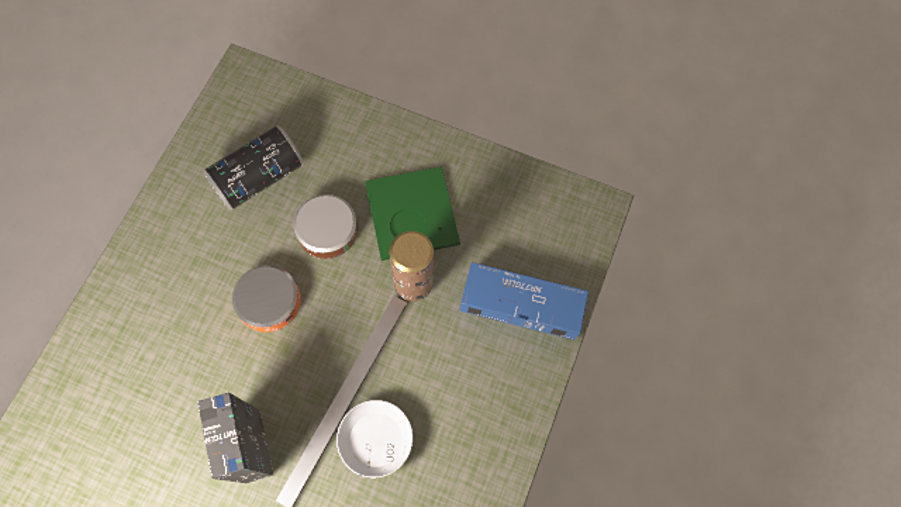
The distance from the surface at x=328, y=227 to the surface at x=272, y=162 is 4.6 inches.
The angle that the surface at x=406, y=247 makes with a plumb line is 90 deg.
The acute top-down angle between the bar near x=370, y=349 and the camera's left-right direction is 62 deg.
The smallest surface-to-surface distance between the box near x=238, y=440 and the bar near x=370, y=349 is 0.8 inches.
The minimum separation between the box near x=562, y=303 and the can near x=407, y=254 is 1.7 inches.
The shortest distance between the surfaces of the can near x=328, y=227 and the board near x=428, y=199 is 0.9 inches.
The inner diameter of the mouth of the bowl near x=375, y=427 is 3.6 inches.
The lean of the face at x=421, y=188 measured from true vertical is 90 deg.
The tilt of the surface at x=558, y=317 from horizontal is 1 deg.
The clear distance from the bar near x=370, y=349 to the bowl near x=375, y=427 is 0.4 inches.
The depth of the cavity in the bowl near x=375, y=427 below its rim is 0.8 inches.
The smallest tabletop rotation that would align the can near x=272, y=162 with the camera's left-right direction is 37 deg.
